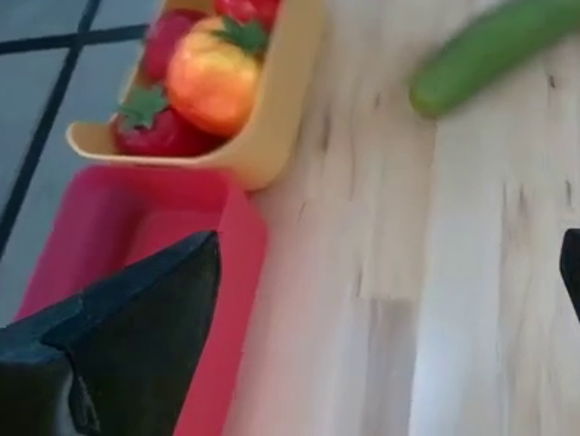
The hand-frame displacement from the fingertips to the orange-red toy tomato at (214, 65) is 9cm left, 2cm up and 20cm forward.
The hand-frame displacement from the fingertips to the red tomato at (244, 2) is 9cm left, 5cm up and 27cm forward.
